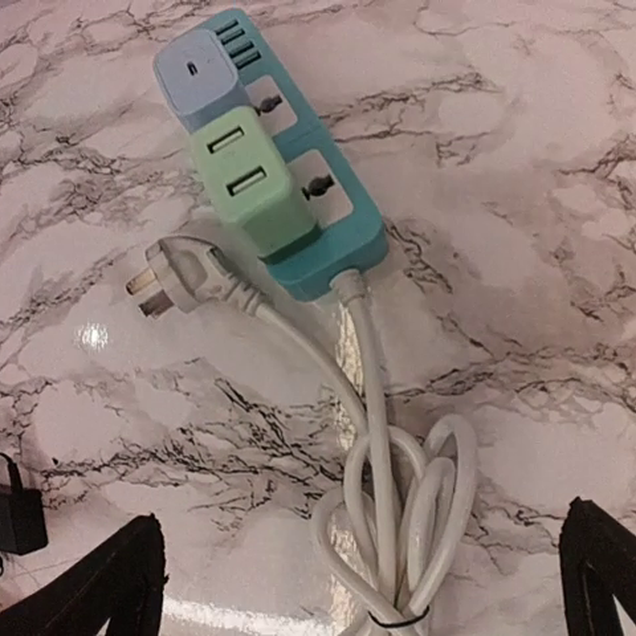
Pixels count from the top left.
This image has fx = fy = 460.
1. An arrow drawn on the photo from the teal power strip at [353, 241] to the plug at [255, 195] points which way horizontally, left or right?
left
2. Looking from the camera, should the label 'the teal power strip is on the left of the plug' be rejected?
yes
